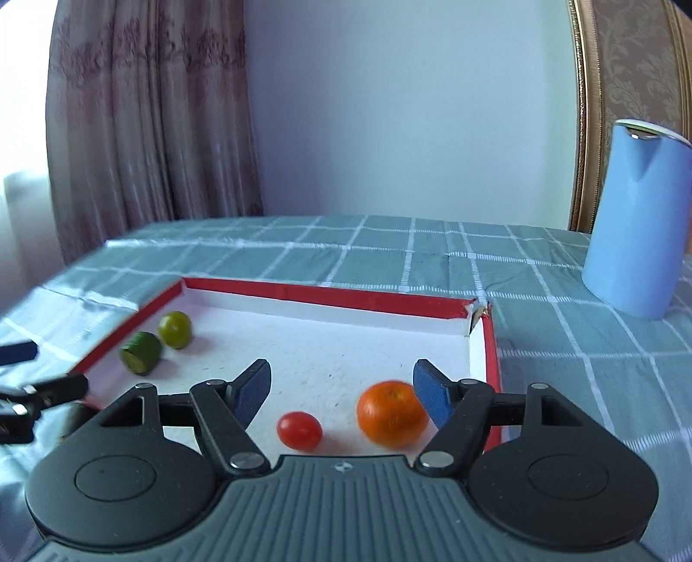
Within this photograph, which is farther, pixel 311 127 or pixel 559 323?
pixel 311 127

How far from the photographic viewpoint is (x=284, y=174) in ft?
4.167

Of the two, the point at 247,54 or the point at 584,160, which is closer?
the point at 584,160

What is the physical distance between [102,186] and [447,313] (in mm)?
1050

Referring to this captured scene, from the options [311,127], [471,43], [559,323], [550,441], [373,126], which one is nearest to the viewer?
[550,441]

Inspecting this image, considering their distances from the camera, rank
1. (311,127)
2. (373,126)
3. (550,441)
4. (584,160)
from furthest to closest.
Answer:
(311,127) → (373,126) → (584,160) → (550,441)

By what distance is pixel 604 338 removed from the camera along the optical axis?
9.70 inches

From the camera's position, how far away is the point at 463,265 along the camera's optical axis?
403 millimetres

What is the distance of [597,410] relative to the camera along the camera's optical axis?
177 mm

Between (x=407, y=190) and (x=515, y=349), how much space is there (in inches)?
35.59

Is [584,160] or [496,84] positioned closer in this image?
[584,160]

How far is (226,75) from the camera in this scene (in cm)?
106.0

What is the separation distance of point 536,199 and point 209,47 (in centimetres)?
130.6

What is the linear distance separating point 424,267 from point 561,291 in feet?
0.595

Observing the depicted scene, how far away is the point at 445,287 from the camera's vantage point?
357 mm

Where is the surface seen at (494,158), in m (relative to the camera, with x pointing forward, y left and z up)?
(0.873, -0.475, 0.404)

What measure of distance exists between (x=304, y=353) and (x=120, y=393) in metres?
0.170

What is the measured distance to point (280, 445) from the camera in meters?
0.189

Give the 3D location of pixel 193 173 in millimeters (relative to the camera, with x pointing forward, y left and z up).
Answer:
(1012, 528, 409)

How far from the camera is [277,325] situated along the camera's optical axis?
0.305 m

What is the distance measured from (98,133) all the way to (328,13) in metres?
0.890

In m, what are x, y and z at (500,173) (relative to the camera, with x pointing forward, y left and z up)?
(0.884, -0.496, 0.360)

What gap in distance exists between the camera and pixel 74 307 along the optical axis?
0.359 meters
